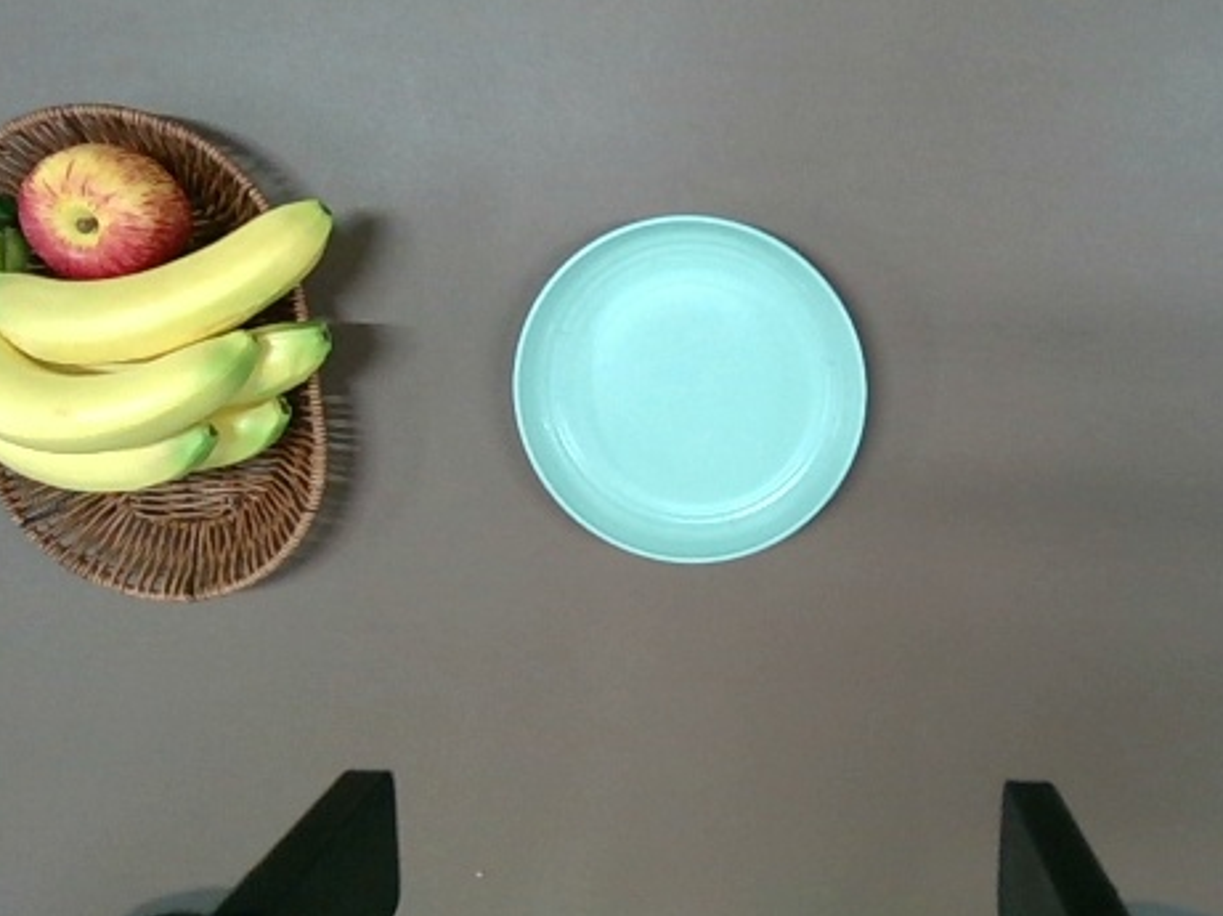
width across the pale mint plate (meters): 0.200
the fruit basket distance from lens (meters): 0.513
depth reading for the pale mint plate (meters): 0.599
